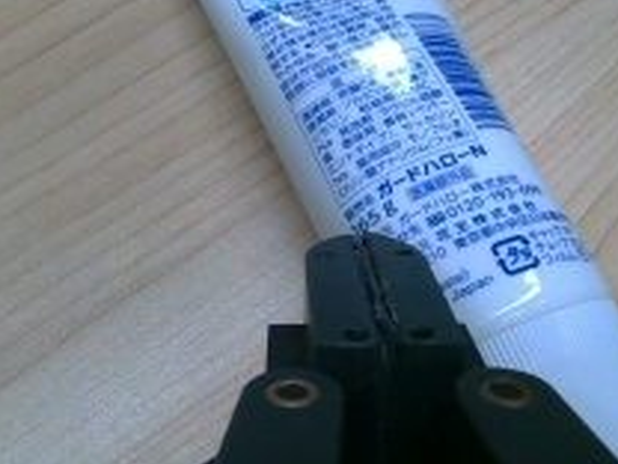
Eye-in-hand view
- Okay, the white tube at [405, 150] versus the surface at [610, 248]: which one's closer to the camera?
= white tube at [405, 150]
- Okay, the surface at [16, 441] versus the surface at [93, 7]: which one's closer to the camera?
= surface at [16, 441]
- Okay, the surface at [346, 406] versus the surface at [7, 60]: which one's closer to the camera?
= surface at [346, 406]
